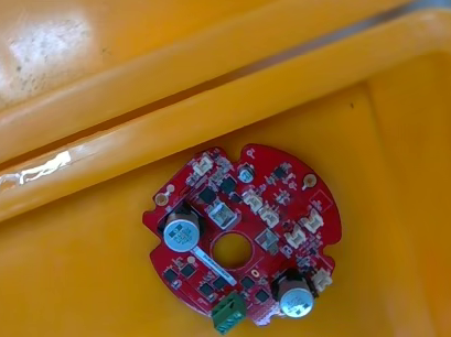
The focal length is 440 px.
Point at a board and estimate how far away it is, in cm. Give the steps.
Location: (246, 235)
Opposite edges: (150, 255), (338, 216)
Size in pixels = √((338 - 150)² + (255 - 216)²) = 192 px
Physical size ≈ 9.2 cm
Depth = focal length × physical size / size in pixels = 440 × 9.2 / 192 = 21.1 cm
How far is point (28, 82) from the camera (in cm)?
19.1
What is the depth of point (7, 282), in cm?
20.5
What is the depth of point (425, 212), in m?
0.204
